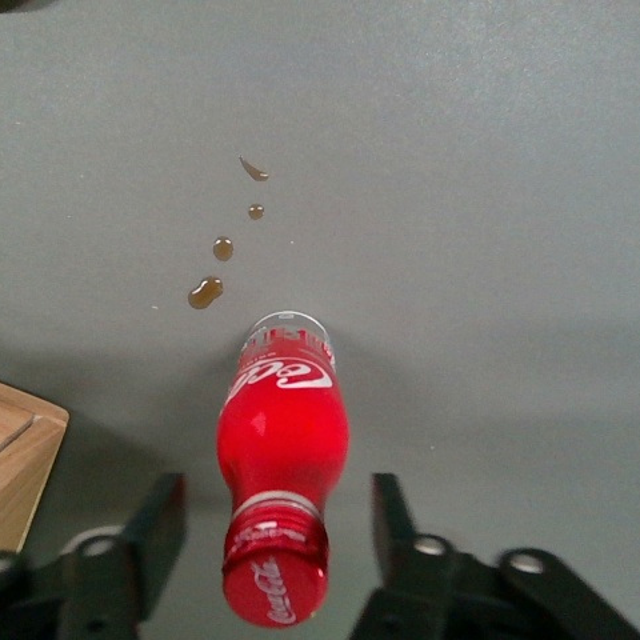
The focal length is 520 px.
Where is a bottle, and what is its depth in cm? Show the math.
Location: (284, 420)
Opposite edges: (220, 470), (342, 470)
Size in pixels = 342 - 220 = 122 px
True size ≈ 4.3 cm
Depth = focal length × true size / size in pixels = 520 × 4.3 / 122 = 18.3 cm
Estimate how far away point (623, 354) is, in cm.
31.5
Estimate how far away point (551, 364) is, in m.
0.315
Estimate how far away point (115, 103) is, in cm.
26.9
